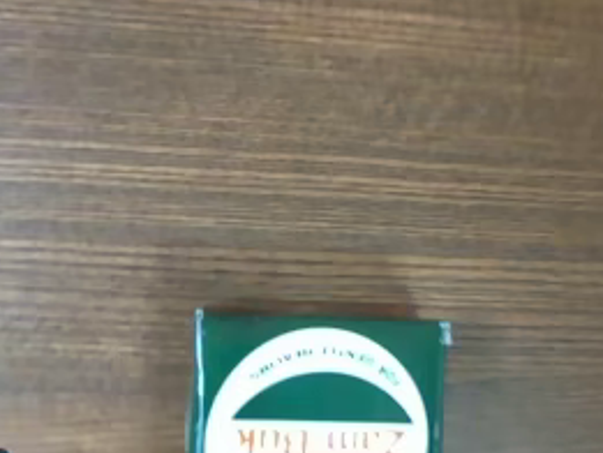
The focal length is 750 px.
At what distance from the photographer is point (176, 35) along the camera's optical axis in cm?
22.2

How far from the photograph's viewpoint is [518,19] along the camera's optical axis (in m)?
0.23

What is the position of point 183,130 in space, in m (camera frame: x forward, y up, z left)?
(0.220, 0.027, 0.033)

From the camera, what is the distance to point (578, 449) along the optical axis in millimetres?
224

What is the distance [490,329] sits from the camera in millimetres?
224

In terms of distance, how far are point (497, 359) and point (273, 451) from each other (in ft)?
0.25

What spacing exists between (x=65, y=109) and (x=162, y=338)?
69mm

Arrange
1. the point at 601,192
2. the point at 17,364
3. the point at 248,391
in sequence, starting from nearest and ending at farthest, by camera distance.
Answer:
the point at 248,391, the point at 17,364, the point at 601,192

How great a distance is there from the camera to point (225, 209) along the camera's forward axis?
0.719 ft

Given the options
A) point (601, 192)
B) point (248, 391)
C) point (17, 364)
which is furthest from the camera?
point (601, 192)

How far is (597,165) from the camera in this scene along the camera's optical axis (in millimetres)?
232

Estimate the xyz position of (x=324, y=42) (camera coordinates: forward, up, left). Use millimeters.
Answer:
(226, 55, -7)

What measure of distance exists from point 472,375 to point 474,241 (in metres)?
0.04

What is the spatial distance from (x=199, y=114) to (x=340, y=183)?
0.04m

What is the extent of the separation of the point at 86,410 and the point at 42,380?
0.046ft

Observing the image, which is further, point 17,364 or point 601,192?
point 601,192

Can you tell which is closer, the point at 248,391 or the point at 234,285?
the point at 248,391

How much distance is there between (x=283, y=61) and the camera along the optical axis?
0.735ft

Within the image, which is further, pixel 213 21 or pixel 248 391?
pixel 213 21

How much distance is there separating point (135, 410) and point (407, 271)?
0.09m

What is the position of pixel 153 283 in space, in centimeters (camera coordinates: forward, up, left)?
(21.6, -1.6, 4.0)

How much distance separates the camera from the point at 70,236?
0.704 feet

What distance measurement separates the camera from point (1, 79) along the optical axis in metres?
0.22
